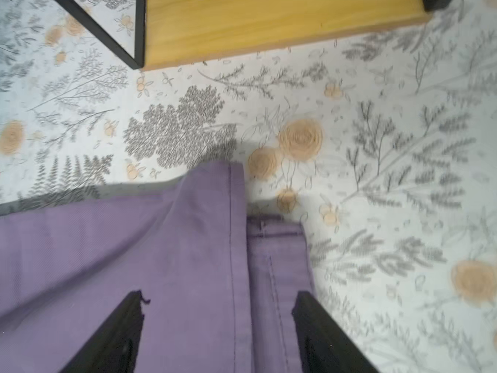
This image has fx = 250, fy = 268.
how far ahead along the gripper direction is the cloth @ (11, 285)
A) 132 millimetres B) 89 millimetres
A) 132 millimetres
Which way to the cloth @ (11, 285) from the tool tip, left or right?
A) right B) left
B) left
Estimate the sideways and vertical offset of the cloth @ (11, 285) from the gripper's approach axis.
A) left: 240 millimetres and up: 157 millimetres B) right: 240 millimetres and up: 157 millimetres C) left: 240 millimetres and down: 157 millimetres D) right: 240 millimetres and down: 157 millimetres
C) left: 240 millimetres and down: 157 millimetres
